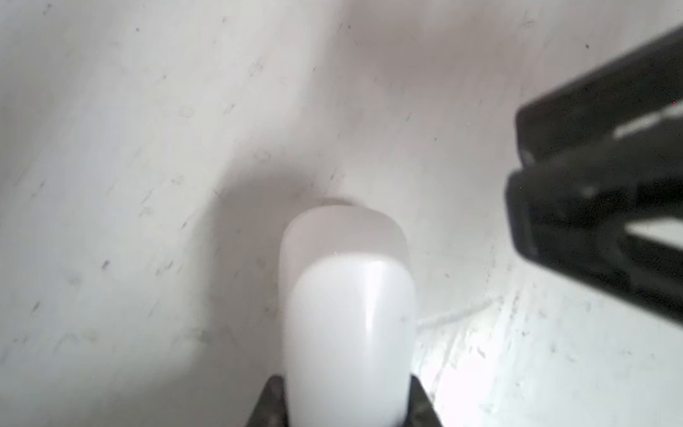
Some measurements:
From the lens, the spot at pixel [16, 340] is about 99 mm away.
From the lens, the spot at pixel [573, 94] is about 71 mm away.
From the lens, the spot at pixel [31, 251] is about 100 mm away.
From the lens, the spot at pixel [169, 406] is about 105 mm away.
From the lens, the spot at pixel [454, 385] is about 120 mm away.
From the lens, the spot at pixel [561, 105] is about 73 mm away.
